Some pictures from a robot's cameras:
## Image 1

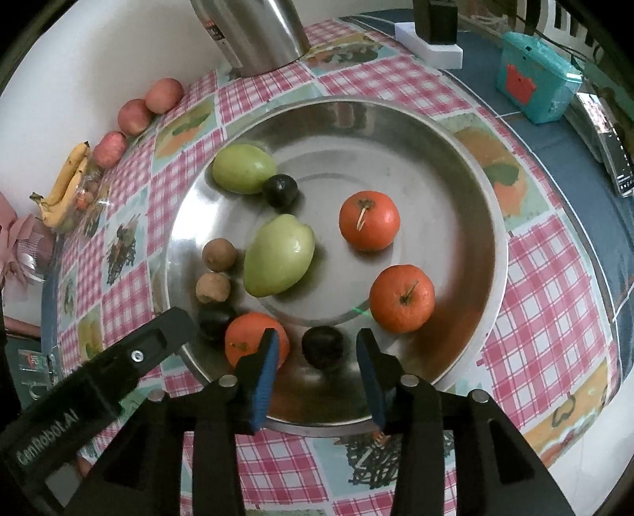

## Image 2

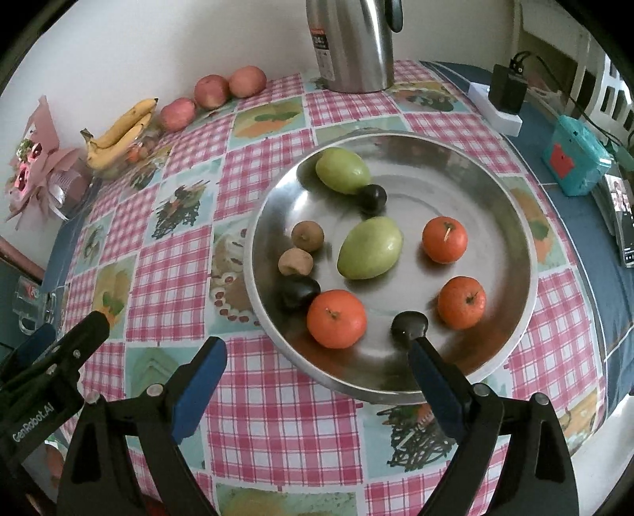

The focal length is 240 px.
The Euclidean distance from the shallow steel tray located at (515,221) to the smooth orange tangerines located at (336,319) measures 0.17 metres.
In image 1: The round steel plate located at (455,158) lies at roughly 0.13 metres from the camera.
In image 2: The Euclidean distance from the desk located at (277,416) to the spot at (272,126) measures 0.35 metres.
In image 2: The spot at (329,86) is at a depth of 0.32 metres.
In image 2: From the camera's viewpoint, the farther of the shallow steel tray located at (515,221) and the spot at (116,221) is the spot at (116,221).
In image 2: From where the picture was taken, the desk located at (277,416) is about 0.16 metres away.
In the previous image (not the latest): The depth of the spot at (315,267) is 0.17 metres.
